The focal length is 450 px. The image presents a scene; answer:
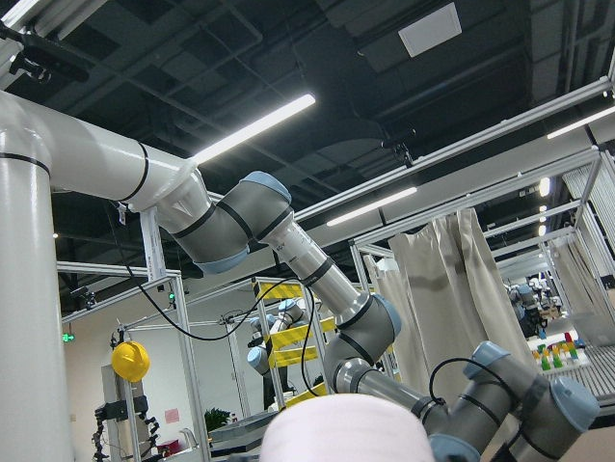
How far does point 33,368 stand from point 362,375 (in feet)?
1.850

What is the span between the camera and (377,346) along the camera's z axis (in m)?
0.974

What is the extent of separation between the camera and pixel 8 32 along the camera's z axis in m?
0.515

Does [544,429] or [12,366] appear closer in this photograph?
[12,366]

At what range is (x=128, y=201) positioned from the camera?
32.76 inches

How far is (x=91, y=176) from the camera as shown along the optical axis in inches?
28.68

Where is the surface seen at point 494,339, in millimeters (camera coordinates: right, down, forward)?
(764, 447, 1826)

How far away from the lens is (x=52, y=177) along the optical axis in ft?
2.234

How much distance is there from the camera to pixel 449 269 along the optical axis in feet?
6.448

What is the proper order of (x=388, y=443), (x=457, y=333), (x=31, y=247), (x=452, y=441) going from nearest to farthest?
(x=388, y=443) < (x=31, y=247) < (x=452, y=441) < (x=457, y=333)

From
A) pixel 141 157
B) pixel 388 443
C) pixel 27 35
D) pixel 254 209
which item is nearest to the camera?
pixel 388 443

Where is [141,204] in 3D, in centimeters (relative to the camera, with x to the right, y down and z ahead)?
(-31.8, -5.0, 85.3)

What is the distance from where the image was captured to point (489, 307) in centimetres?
185.1

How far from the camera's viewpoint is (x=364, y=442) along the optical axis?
0.144m

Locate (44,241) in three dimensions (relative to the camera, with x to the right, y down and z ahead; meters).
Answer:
(-0.357, 0.014, 0.606)

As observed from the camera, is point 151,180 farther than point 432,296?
No

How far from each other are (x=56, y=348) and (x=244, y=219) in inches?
19.02

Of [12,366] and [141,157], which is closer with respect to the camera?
[12,366]

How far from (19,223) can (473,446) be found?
0.727 meters

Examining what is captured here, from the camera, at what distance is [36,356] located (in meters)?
0.543

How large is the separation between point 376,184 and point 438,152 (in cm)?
23.6

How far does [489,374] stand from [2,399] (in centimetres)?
67.8

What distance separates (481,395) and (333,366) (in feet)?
1.071
